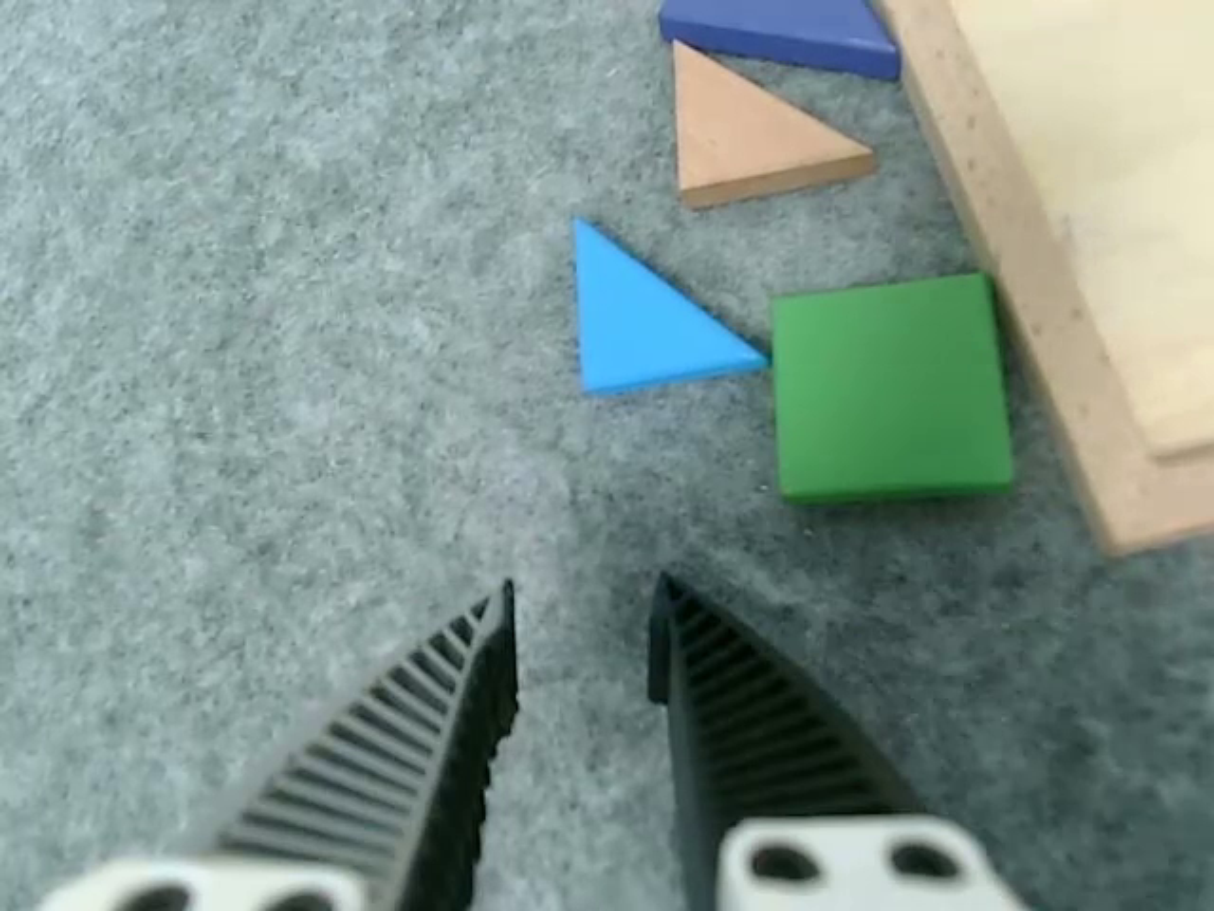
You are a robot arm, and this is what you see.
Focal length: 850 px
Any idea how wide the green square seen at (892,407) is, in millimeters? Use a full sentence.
From the image, the width of the green square seen at (892,407) is estimated at 32 millimeters.
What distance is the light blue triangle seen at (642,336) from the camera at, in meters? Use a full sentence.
The distance between the lens and the light blue triangle seen at (642,336) is 0.143 meters.
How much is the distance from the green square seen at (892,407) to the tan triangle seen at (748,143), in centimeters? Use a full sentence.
distance from the green square seen at (892,407) to the tan triangle seen at (748,143) is roughly 5.3 centimeters
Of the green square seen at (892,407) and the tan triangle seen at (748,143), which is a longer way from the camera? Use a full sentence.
Between the green square seen at (892,407) and the tan triangle seen at (748,143), the greater distance from the camera belongs to the tan triangle.
